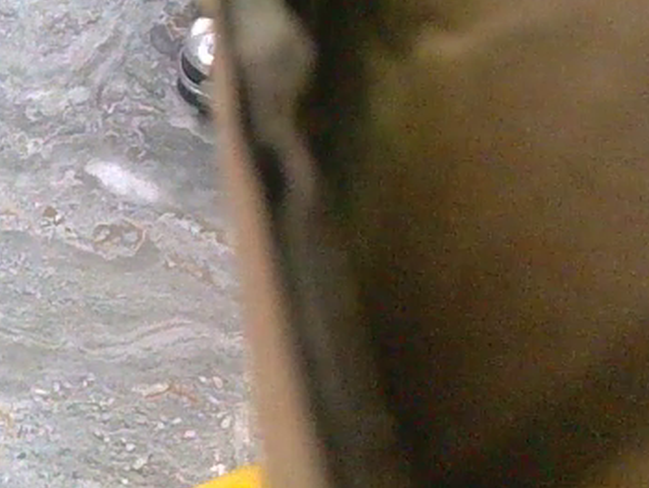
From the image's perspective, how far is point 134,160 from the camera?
31.8 cm

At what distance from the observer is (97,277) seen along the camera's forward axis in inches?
11.92

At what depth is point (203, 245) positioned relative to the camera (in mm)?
318

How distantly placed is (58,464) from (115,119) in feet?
0.485

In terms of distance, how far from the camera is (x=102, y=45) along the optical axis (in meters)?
0.325

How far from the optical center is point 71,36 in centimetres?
32.2

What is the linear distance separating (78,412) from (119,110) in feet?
0.433

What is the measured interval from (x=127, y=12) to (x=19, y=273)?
0.130 metres

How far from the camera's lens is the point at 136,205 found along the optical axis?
1.029ft

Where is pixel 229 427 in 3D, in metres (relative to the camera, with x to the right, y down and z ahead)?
(-0.040, 0.077, 0.304)

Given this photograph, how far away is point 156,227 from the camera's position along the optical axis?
1.031ft

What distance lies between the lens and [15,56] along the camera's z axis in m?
0.313

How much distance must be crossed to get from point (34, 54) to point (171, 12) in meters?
0.066

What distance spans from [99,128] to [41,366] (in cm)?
10.5

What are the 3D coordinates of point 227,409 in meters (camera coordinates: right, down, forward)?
(-0.041, 0.069, 0.305)

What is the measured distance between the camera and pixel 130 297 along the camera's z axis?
305 millimetres

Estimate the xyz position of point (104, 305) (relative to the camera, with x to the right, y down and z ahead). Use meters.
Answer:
(-0.092, 0.026, 0.301)
